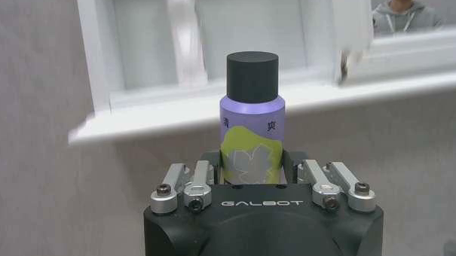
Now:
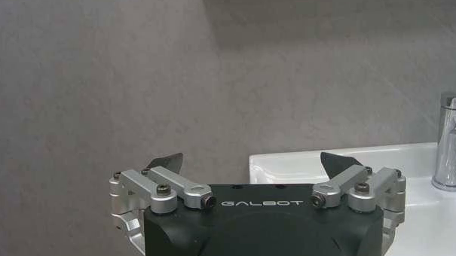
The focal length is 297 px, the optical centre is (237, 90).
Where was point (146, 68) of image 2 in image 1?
[21, 247]
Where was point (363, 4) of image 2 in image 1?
[335, 129]
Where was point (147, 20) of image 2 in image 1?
[19, 172]
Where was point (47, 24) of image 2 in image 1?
out of view
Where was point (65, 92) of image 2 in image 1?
out of view
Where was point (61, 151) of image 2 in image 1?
out of view
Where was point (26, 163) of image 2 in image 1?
out of view
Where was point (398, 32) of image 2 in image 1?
[378, 159]
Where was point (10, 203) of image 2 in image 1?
out of view
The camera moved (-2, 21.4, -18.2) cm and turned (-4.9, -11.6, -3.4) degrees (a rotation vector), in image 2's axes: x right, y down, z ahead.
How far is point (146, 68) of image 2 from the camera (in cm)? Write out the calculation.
Same point in image 1: (21, 247)
Lens distortion: small
With the camera's turn undone = (21, 247) rotated by (4.9, 11.6, 3.4) degrees = (101, 191)
Disparity in y = 191 - 68 = 123 px
Pixels from centre = 191 - 90 = 101 px
Depth = (focal length × move down - pixels from centre × move ahead) / disparity = (297 × 21.4 - 101 × (-18.2)) / 123 = (6355.8 - (-1838.2)) / 123 = 8194 / 123 = 66.6 cm
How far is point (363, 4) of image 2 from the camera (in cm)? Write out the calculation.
Same point in image 1: (335, 129)
Lens distortion: small
With the camera's turn undone = (335, 129) rotated by (4.9, 11.6, 3.4) degrees = (404, 114)
Disparity in y = 114 - 4 = 110 px
Pixels from centre = 114 - 90 = 24 px
Depth = (focal length × move down - pixels from centre × move ahead) / disparity = (297 × 21.4 - 24 × (-18.2)) / 110 = (6355.8 - (-436.8)) / 110 = 6792.6 / 110 = 61.8 cm
